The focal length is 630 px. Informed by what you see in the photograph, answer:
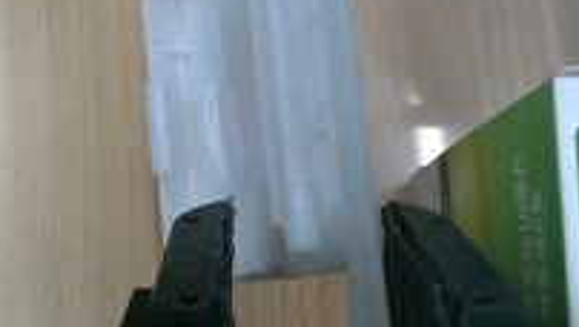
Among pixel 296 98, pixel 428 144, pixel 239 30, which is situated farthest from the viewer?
pixel 428 144

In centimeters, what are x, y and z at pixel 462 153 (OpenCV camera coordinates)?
(3.6, -0.2, 13.3)

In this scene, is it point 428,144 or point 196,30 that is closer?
point 196,30

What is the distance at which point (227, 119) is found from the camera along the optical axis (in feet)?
0.413

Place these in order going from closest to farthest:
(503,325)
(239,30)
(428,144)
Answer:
1. (503,325)
2. (239,30)
3. (428,144)

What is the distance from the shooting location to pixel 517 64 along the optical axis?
0.189 m

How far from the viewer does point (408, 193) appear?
18.3 cm

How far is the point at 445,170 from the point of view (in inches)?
5.79

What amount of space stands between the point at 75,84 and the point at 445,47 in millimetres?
111

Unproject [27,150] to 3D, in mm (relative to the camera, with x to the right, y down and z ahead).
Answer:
(-79, -4, 185)

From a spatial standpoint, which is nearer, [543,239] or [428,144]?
[543,239]

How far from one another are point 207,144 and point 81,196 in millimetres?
70

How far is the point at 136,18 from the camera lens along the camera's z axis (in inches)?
7.56

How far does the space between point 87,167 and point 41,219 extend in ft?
0.067

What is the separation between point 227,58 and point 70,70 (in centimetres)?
8.3

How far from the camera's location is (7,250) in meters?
0.179

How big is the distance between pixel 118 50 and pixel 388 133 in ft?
0.278

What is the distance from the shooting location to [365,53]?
19.0cm

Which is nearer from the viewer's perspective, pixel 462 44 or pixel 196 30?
pixel 196 30

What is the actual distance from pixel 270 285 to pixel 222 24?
3.18 inches

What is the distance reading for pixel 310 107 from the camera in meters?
0.087

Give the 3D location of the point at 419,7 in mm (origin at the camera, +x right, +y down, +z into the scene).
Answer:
(38, -46, 192)

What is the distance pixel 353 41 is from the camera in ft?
0.291
